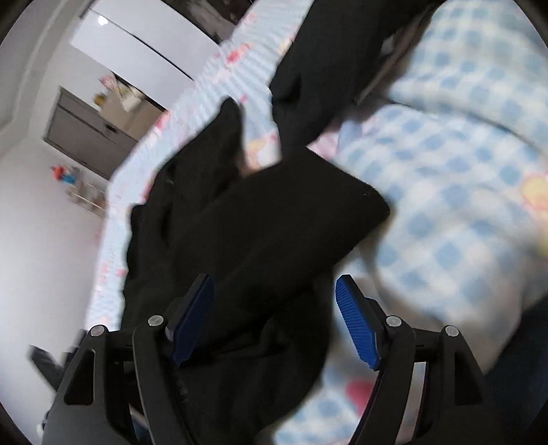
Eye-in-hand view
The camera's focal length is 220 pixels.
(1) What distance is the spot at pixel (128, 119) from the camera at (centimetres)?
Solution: It's 161.6 centimetres away.
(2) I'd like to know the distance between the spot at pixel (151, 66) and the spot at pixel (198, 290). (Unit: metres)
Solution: roughly 2.123 metres
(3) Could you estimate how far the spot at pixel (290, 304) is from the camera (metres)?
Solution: Roughly 0.133 metres from the viewpoint.
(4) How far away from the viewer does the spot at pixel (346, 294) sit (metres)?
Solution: Approximately 0.099 metres.
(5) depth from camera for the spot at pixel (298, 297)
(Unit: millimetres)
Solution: Maybe 135 millimetres.
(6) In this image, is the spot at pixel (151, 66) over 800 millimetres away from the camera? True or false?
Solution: True
